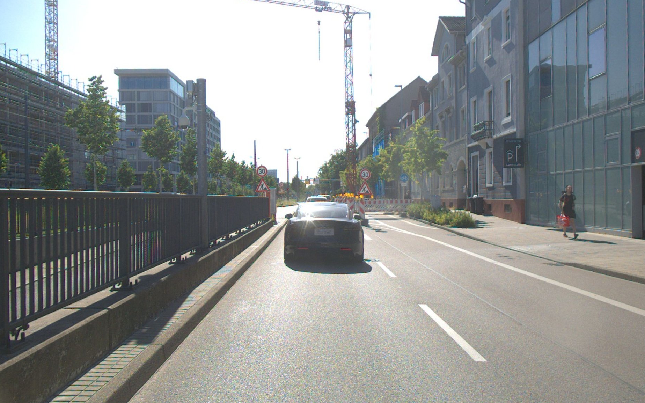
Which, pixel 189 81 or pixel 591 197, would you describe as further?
pixel 591 197

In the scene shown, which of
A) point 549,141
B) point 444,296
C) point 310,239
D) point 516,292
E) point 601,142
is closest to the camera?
point 444,296

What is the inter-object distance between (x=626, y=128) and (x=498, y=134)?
1358cm

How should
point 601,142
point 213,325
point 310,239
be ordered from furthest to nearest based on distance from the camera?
point 601,142 → point 310,239 → point 213,325

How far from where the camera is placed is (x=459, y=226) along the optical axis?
2847 cm

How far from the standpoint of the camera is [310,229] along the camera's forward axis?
508 inches

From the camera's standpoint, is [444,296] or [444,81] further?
[444,81]

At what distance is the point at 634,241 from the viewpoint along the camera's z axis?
18832mm

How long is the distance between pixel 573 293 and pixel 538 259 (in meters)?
6.00

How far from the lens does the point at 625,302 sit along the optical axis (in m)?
8.92

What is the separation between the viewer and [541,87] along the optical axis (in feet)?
93.1

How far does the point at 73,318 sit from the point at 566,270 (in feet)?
37.9

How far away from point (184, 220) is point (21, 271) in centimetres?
492

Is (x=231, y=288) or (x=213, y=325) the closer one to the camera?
(x=213, y=325)

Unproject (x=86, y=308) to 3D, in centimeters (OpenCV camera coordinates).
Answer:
(-213, 92, 511)

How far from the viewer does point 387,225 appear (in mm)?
30521

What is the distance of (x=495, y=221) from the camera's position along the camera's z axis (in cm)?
3155

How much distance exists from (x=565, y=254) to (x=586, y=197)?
873 centimetres

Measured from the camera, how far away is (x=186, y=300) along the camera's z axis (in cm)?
754

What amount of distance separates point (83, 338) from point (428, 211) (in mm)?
32608

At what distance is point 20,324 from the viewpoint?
382cm

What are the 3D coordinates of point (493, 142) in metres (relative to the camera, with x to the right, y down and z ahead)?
(10.72, -3.54, 35.25)

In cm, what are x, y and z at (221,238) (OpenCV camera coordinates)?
(-216, 75, 1208)
